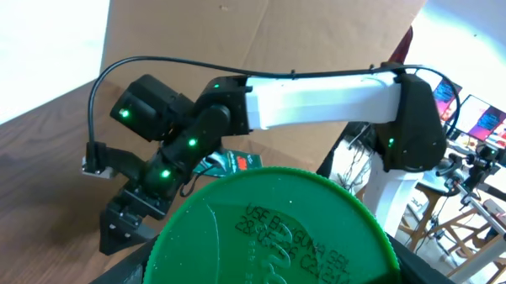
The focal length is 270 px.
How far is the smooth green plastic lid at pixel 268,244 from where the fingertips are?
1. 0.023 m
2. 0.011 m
1
